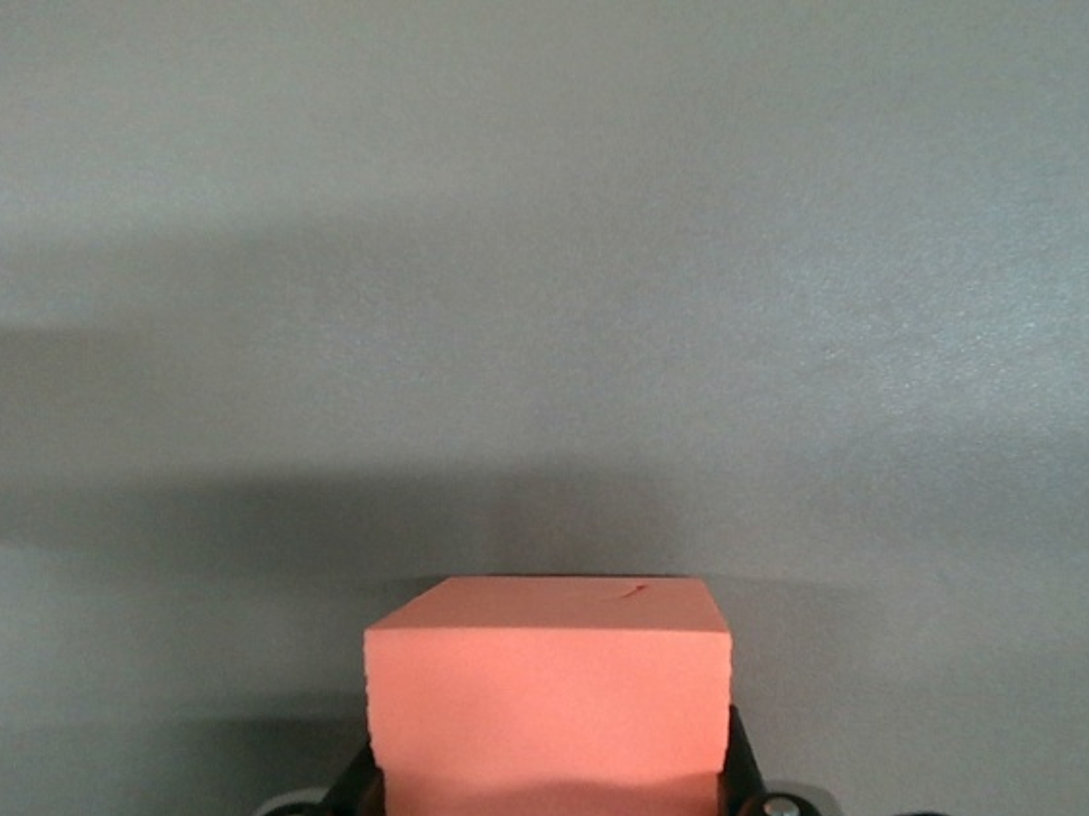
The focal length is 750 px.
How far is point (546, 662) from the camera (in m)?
0.124
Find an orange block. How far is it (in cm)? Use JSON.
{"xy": [552, 710], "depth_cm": 12.5}
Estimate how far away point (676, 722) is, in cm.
12.5
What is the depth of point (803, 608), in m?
0.192
